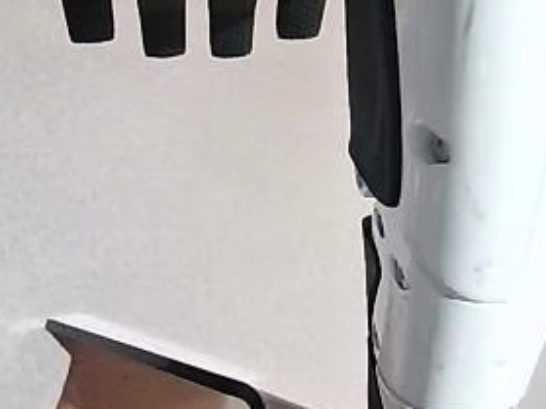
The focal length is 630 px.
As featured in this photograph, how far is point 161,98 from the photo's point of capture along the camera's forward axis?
2.639ft

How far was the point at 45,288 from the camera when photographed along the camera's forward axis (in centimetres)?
67.4

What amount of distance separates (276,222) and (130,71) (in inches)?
11.66

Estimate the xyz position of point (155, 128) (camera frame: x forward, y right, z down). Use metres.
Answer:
(0.793, -0.148, -0.095)

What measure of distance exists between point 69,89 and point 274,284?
38.0 centimetres

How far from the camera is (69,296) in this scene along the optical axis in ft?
2.27

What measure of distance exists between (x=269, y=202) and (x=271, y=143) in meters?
0.09

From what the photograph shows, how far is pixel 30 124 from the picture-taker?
681 mm

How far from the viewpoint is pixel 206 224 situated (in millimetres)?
829

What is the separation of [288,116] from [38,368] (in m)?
0.50

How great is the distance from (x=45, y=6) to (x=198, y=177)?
28.8cm

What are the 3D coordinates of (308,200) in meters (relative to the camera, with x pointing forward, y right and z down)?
(0.959, 0.051, -0.007)

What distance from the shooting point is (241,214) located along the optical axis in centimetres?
87.0

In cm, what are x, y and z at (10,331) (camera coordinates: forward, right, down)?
(64.4, -26.3, 12.7)

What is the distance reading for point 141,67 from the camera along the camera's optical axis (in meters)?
0.79

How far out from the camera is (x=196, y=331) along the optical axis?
2.610 ft

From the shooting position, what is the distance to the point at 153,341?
0.76 metres
